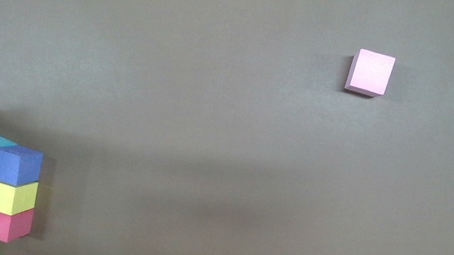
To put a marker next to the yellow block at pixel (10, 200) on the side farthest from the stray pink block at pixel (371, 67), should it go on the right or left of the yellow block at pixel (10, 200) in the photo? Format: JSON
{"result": "left"}
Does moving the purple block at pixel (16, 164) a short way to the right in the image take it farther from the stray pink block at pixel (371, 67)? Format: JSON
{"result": "no"}
